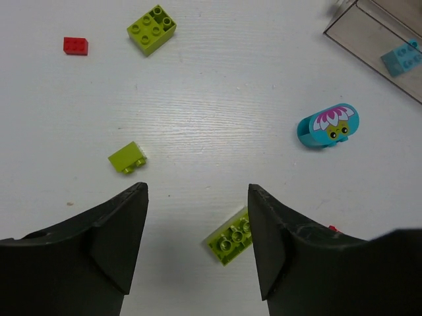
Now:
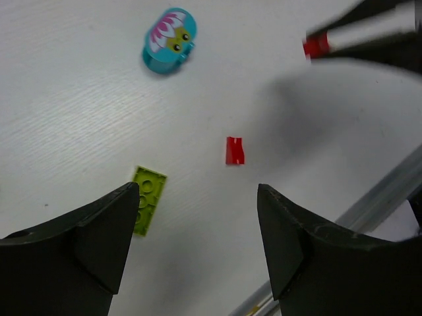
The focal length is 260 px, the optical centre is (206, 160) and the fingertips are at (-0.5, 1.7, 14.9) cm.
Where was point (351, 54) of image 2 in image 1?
out of view
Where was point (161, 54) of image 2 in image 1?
[317, 134]
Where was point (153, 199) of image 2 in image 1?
[246, 239]
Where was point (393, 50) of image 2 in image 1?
out of view
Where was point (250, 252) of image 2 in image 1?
out of view
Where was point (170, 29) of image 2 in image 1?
[335, 119]
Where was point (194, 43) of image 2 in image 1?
[348, 137]
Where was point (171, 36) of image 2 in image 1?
[334, 124]
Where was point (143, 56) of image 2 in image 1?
[299, 126]
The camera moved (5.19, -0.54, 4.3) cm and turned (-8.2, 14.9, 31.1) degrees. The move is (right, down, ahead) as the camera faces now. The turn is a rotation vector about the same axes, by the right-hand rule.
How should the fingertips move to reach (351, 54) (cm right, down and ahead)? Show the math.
Match in image 1: out of view, so can't triangulate
Depth by eye: about 20.0 cm
Right of the camera: about 11.3 cm
Down from the camera: about -8.3 cm
From the fingertips = (right, down, depth) - fingertips = (11.3, -8.3, 20.0) - (-0.5, 1.7, 14.9) = (11.8, -10.0, 5.1) cm
Would the fingertips close on that exact spot? no
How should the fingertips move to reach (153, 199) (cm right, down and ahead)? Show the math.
Match in image 1: (246, 239)
Lens distortion: small
With the camera's turn undone = (246, 239) rotated by (8.2, -14.9, -31.1) degrees = (205, 187)
Parallax in x = 205 - 153 = 52 px
Pixels from centre = 205 - 206 = -1 px
Depth = (focal length * move right - pixels from centre * move ahead) / parallax = (260 * 5.19 - (-1) * 4.3) / 52 = (1349.4 - (-4.3)) / 52 = 1353.7 / 52 = 26.0 cm
Right of the camera = (x - centre x) * depth / focal length = (153 - 206) * 26.0 / 260 = -5.3 cm
Down from the camera = (y - centre y) * depth / focal length = (199 - 160) * 26.0 / 260 = 3.9 cm
From the fingertips = (right, down, depth) - fingertips = (-5.3, 3.9, 26.0) - (-0.5, 1.7, 14.9) = (-4.8, 2.2, 11.1) cm
Would the fingertips close on that exact spot? no
